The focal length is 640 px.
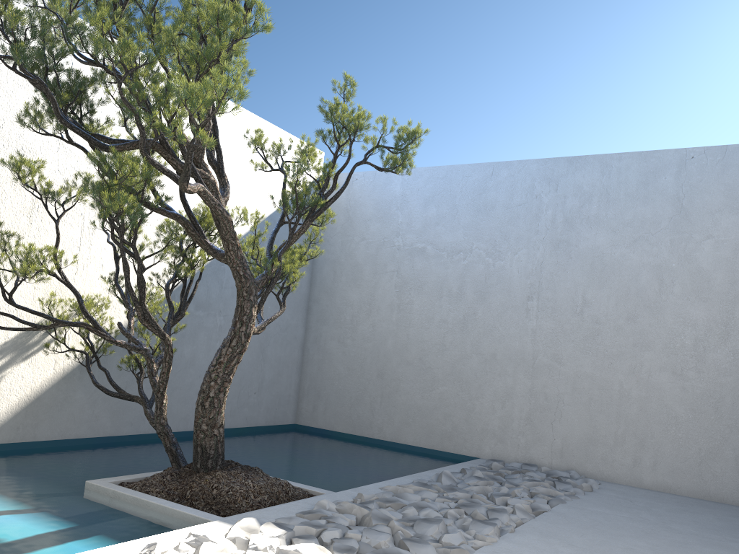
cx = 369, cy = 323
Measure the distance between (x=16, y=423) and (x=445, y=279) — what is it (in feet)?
12.4

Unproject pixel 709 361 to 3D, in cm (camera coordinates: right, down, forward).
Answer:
(262, 30, 492)

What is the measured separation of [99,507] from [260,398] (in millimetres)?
3258

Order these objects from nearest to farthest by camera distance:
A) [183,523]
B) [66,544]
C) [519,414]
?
[66,544] → [183,523] → [519,414]

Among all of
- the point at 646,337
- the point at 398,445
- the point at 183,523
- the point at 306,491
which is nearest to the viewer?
the point at 183,523

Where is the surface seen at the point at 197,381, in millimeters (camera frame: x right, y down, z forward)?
(-1534, 523, 5688)

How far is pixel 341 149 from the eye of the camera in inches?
154

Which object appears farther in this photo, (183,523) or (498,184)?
(498,184)

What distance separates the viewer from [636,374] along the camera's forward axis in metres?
5.18

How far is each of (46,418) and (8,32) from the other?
8.48ft

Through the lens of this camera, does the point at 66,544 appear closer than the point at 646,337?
Yes

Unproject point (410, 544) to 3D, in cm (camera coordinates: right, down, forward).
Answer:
(18, 97, 278)

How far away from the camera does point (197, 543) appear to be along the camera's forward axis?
2.57 m

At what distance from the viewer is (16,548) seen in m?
2.49

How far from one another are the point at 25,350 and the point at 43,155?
52.8 inches

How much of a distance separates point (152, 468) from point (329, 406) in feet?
8.94

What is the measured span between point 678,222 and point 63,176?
468 cm

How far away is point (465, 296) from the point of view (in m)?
6.03

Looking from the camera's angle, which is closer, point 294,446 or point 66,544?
point 66,544

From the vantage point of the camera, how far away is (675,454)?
16.3 ft

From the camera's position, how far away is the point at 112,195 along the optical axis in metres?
2.94

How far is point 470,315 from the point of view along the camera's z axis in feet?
19.6

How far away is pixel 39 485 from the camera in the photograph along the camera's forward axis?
3462 millimetres
